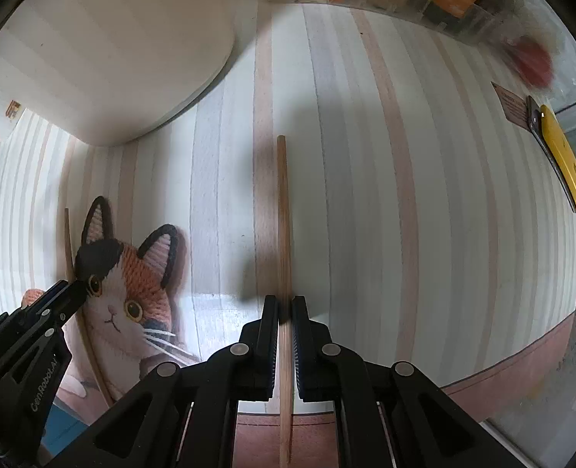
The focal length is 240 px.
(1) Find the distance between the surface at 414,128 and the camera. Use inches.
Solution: 5.2 in
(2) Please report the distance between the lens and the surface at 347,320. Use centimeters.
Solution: 12.9 cm
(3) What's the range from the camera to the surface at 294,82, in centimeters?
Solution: 13.3 cm
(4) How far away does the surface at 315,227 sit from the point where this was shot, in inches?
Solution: 5.1 in
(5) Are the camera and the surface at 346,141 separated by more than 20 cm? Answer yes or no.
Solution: No
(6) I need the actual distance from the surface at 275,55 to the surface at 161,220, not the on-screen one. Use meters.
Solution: 0.137 m
